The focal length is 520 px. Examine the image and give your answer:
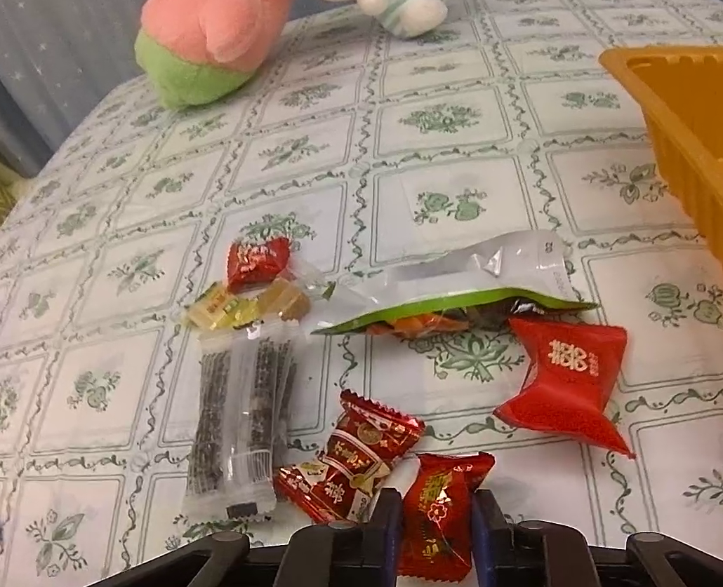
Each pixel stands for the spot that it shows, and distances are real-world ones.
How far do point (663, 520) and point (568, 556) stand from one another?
0.331 ft

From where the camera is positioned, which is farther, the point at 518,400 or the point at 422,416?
the point at 422,416

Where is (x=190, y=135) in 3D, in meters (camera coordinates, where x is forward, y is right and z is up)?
(0.438, -0.154, 0.144)

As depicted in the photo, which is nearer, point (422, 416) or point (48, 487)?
point (422, 416)

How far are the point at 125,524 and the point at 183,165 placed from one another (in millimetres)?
285

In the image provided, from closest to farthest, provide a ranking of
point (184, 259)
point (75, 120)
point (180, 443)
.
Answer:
point (180, 443) < point (184, 259) < point (75, 120)

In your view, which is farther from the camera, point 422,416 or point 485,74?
point 485,74

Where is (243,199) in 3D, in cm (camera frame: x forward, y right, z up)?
(33.5, -7.7, 6.2)

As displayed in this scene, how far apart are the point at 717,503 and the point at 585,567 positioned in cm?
11.4

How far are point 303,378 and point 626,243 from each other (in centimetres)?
16.2

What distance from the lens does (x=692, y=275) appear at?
20.3 centimetres

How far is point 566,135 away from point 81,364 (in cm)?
31.9

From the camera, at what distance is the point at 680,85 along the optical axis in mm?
231

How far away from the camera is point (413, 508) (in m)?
0.126

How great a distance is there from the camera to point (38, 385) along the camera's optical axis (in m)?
0.286

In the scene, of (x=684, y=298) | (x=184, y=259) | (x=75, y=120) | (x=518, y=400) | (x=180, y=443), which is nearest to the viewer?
(x=518, y=400)

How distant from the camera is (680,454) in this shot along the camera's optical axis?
0.506ft

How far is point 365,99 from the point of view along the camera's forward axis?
0.383 m

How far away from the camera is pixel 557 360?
0.164 metres

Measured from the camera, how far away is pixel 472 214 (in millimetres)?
267

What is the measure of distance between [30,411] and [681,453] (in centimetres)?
34.2

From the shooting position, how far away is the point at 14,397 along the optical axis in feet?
0.941

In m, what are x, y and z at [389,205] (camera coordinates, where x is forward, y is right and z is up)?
(0.290, 0.015, 0.049)
